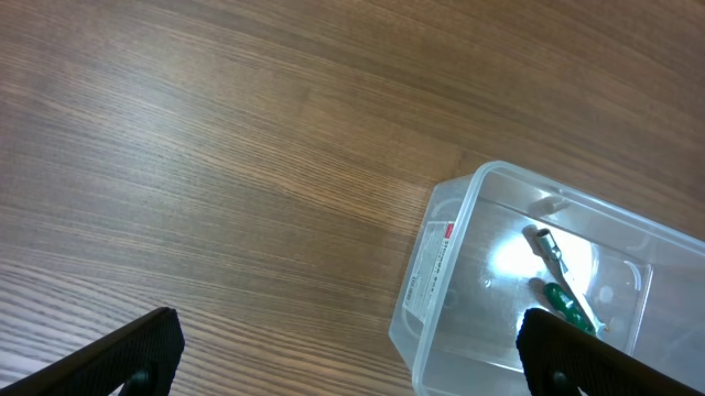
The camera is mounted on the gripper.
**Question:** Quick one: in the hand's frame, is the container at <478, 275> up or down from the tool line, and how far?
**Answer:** 0.160 m down

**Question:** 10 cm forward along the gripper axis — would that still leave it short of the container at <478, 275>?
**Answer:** Yes

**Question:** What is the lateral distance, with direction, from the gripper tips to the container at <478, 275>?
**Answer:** 0.129 m to the right

